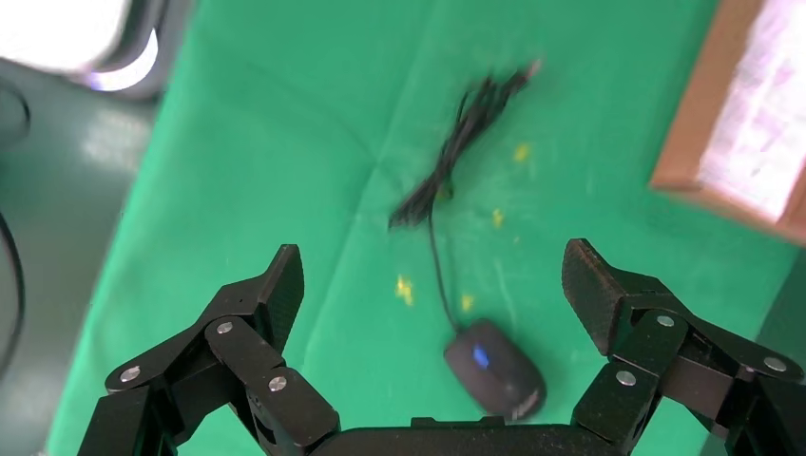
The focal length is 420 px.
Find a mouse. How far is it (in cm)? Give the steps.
Pixel: (499, 375)
Opposite edges: (458, 333), (534, 413)
Apparent span = √((534 − 458)² + (413 − 333)²) = 110 px
Actual span ≈ 8.5 cm
Depth = focal length × actual span ÷ apparent span = 420 × 8.5 ÷ 110 = 32.5 cm
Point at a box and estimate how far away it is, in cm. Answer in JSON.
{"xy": [731, 161], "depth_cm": 37.5}
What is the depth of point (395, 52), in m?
0.303
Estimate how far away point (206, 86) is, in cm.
28.0
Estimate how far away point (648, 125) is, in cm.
35.8
